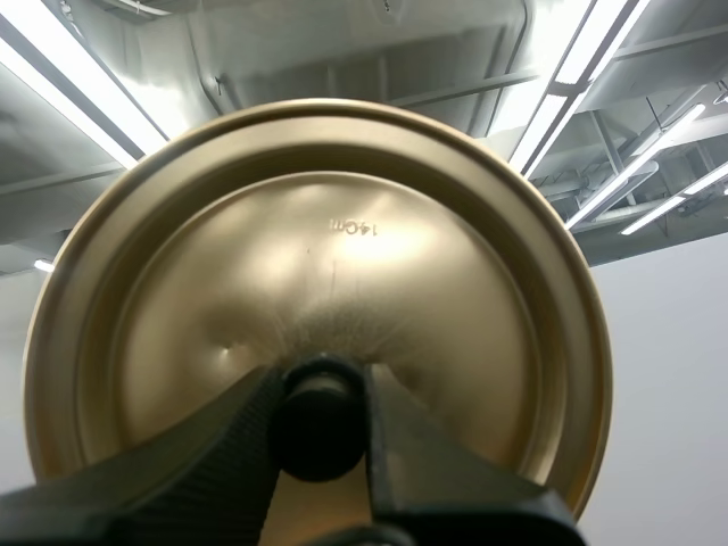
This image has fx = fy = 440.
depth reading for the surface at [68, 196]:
2.4 meters
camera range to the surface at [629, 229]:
4.4 meters
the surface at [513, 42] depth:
2.0 meters
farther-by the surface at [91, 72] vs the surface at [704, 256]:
1.1 meters
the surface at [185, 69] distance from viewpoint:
1.8 meters
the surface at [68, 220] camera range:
2.6 meters
